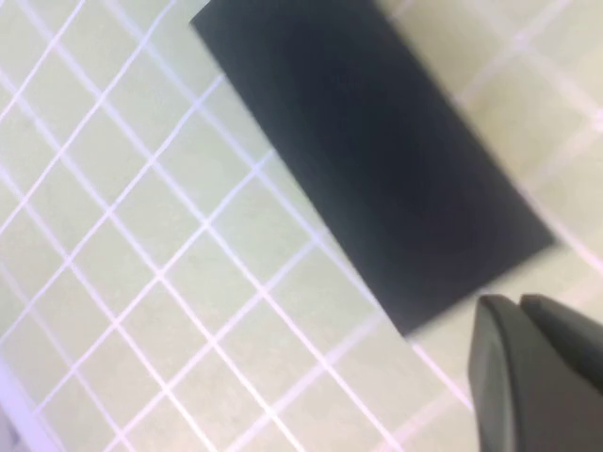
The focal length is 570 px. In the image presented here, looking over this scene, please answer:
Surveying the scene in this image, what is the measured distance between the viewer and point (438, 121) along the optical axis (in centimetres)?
21.9

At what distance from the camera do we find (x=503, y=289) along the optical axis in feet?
0.814

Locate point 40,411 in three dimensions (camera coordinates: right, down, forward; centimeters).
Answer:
(-15.7, 10.5, 34.8)

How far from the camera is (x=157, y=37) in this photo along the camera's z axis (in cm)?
30.4

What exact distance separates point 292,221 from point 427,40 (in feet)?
0.337

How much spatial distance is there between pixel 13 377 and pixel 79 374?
52mm

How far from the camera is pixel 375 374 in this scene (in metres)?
0.271

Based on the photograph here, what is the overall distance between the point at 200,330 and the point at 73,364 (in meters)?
0.090

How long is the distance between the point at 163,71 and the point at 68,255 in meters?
0.121

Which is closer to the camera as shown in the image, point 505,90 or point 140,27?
point 505,90

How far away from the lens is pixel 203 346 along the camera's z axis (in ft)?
0.995

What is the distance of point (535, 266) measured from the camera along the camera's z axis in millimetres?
244

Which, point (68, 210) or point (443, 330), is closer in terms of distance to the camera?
point (443, 330)

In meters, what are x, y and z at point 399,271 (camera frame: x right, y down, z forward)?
(0.040, 0.013, 0.228)

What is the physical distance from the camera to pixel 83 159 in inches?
12.91

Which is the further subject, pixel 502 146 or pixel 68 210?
pixel 68 210

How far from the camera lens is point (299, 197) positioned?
0.280 metres

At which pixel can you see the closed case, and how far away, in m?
(377, 160), 0.228 m
